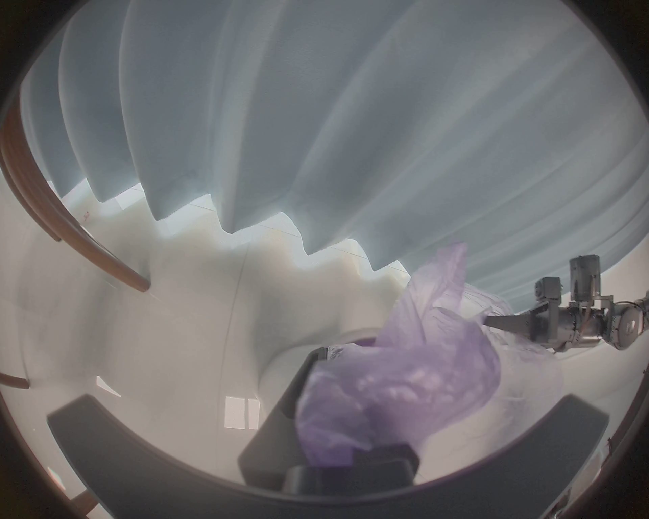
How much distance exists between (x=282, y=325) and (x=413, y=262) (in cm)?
45.3

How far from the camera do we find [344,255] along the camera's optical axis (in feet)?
1.716

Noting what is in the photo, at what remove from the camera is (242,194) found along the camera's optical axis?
10.40 inches

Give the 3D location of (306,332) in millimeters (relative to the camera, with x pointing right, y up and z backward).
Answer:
(-42, -165, -382)

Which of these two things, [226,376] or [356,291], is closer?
[226,376]

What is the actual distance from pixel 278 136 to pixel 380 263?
40.4cm

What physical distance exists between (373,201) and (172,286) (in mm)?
413

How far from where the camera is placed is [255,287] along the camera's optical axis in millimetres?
368

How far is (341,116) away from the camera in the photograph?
0.715 ft

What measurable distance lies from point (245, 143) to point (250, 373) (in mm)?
389

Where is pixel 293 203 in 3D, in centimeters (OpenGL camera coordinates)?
(-7.3, 12.9, -38.8)

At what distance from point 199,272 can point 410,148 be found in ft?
1.403

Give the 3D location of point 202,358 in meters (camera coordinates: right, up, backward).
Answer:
(-0.231, -0.187, -0.262)

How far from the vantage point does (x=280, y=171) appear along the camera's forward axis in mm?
277

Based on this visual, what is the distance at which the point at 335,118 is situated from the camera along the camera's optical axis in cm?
22.3

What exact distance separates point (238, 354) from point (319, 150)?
41.0 cm

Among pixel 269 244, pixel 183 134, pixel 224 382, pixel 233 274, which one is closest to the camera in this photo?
pixel 183 134

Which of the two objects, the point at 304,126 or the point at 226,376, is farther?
the point at 226,376

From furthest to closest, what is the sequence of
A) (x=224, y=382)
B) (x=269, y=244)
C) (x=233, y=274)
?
(x=269, y=244)
(x=233, y=274)
(x=224, y=382)

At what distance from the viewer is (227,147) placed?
185 millimetres

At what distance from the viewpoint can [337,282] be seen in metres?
0.474

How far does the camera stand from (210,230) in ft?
1.191
